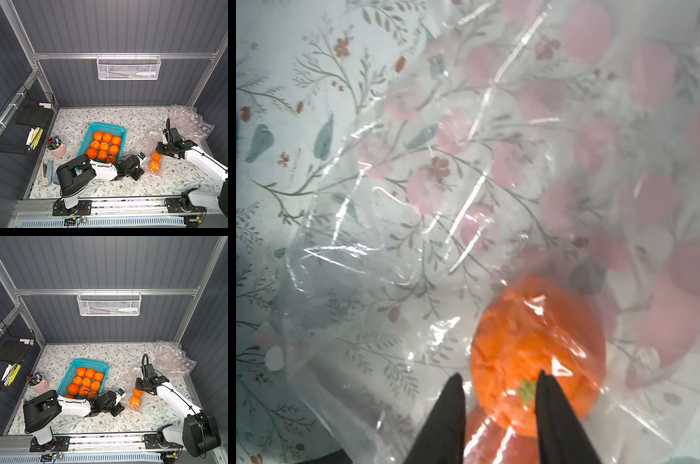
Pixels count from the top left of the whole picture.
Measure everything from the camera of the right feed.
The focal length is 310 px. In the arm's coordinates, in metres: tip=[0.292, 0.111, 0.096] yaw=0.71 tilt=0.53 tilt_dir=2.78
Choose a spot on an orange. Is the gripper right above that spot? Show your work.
Orange: pixel (536, 347)
Spot straight below the gripper: (536, 334)
Gap right in the picture: about 0.000 m
Gap up in the picture: about -0.004 m
Picture right, in the arm's axes = (cos(yaw), sin(yaw)) = (cos(0.71), sin(0.71)) = (0.758, 0.652)
Picture up, in the arm's axes = (-sin(yaw), cos(yaw)) = (-0.652, 0.758)
Move = gap right * picture right + gap up * picture up = 0.000 * (0.758, 0.652) + (-0.004) * (-0.652, 0.758) = (0.003, -0.003) m
Goal = tip + move = (0.292, 0.111) + (0.003, -0.003) = (0.295, 0.108) m
Distance to move = sqrt(0.003^2 + (-0.003)^2) = 0.004 m
Lined up (within 0.02 m)? 0.004 < 0.02, so yes
